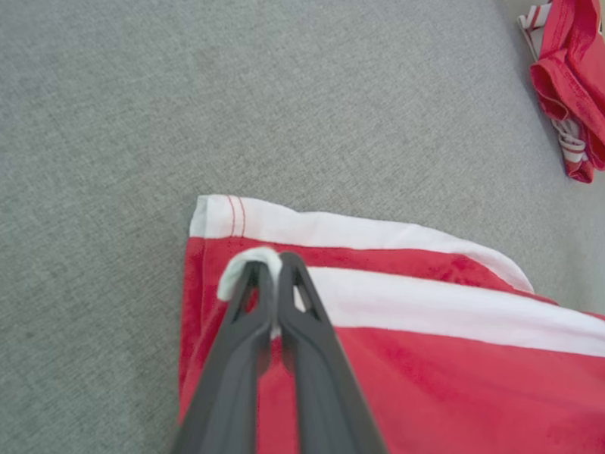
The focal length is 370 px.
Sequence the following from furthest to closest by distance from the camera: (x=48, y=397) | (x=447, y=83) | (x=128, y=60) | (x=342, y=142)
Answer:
(x=447, y=83) → (x=342, y=142) → (x=128, y=60) → (x=48, y=397)

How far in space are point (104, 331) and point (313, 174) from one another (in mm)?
120

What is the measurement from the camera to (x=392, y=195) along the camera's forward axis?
0.219 metres

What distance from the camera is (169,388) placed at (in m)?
0.140

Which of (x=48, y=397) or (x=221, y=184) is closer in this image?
(x=48, y=397)

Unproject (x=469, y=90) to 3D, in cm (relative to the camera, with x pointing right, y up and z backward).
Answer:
(12.3, 10.2, -28.4)

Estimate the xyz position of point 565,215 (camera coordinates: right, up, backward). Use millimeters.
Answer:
(219, 10, -331)

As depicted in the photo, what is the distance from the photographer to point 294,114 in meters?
0.197

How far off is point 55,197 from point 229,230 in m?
0.069

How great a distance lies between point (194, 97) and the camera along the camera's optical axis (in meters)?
0.170

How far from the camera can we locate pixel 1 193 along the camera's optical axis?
0.122m

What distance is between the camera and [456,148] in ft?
0.848

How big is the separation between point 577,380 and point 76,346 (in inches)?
10.85

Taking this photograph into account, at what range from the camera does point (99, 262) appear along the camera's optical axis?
135 millimetres

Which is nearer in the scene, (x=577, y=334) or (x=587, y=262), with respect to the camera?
(x=577, y=334)

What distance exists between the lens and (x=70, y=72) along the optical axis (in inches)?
5.60

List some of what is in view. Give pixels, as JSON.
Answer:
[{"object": "garment", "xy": [425, 370]}]

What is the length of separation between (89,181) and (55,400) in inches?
3.13
